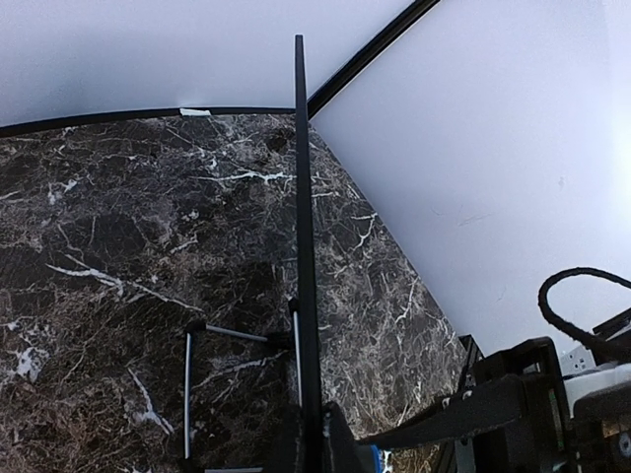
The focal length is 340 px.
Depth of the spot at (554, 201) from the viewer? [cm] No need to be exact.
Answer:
about 60 cm
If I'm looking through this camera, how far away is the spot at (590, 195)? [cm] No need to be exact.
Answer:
about 55 cm
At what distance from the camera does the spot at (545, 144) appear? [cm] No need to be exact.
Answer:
about 58 cm
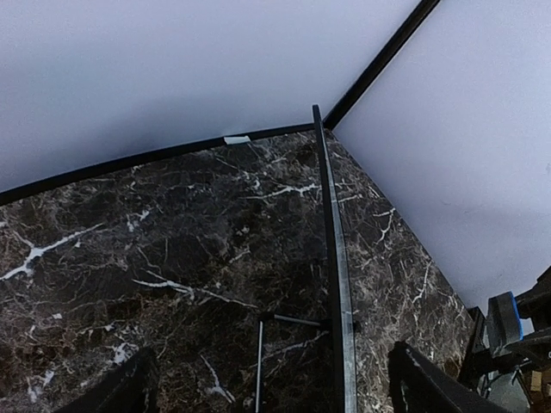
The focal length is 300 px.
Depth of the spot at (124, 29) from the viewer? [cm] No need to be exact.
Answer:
about 26 cm
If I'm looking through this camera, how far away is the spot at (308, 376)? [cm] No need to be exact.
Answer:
about 36 cm
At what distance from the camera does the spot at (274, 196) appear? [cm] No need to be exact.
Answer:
about 54 cm
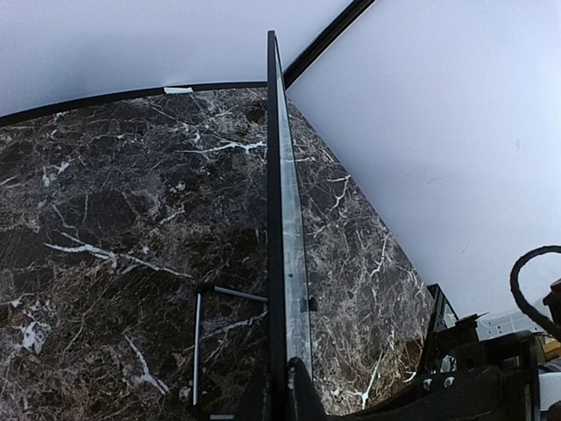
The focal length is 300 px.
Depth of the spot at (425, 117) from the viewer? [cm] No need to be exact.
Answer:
about 64 cm
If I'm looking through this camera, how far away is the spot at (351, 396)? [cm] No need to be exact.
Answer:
about 38 cm
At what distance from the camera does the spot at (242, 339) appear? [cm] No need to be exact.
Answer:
about 33 cm
